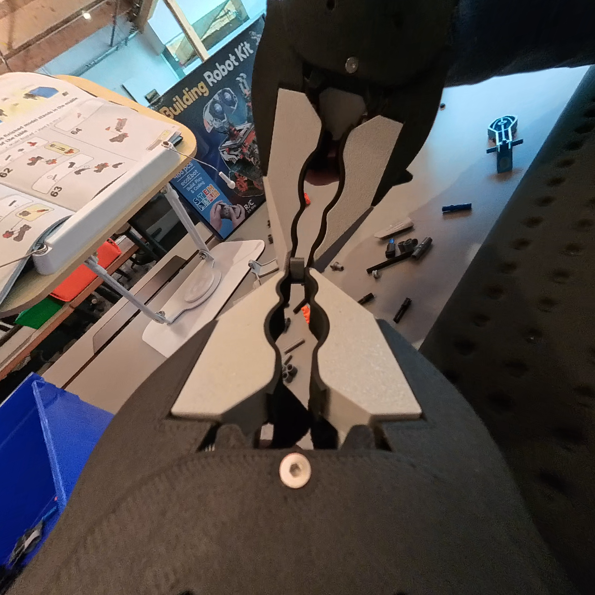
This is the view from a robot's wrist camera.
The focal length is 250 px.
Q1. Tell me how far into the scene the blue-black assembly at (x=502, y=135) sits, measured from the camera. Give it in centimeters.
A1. 26.1 cm

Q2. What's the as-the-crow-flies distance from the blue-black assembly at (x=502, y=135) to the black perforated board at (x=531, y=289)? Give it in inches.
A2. 8.4 in

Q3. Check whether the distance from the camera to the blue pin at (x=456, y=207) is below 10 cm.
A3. No

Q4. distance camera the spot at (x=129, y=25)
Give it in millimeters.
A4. 4917 mm

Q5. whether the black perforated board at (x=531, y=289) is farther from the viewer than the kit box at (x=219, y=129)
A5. No

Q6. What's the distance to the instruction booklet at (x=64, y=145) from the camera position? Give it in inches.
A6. 11.7 in

